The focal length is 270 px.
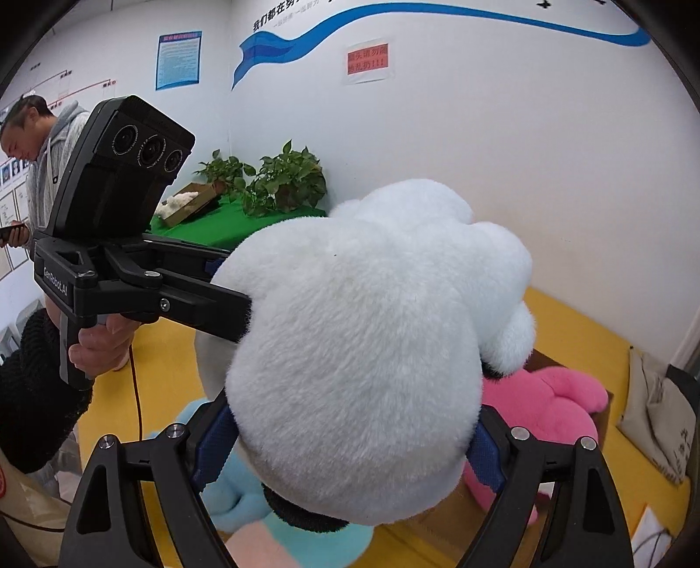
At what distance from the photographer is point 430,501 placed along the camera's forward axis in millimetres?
88

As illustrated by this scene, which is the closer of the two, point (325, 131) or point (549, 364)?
point (549, 364)

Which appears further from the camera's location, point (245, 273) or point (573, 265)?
point (573, 265)

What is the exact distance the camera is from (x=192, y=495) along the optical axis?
0.146 ft

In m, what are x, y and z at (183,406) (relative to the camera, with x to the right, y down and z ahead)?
(-0.284, 0.183, 0.384)

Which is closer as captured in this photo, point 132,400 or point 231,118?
point 132,400

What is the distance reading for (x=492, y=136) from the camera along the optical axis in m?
0.631

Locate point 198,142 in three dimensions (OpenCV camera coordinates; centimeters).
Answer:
(-128.7, -139.3, 178.9)

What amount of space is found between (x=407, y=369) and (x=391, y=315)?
0.018m

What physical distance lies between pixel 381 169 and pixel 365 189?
13.3 cm

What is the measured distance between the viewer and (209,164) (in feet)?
6.240

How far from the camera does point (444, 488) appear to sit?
3.51 inches

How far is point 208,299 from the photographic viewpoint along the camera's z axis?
3.54 inches

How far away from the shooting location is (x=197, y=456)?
61 mm

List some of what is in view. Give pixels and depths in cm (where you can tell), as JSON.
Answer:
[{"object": "white plush toy", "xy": [372, 341], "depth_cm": 8.1}, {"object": "person", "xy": [44, 148]}, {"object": "yellow table", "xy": [613, 331]}]

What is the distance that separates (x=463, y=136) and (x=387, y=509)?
0.955m

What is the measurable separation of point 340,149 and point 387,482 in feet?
4.258

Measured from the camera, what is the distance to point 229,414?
86 millimetres
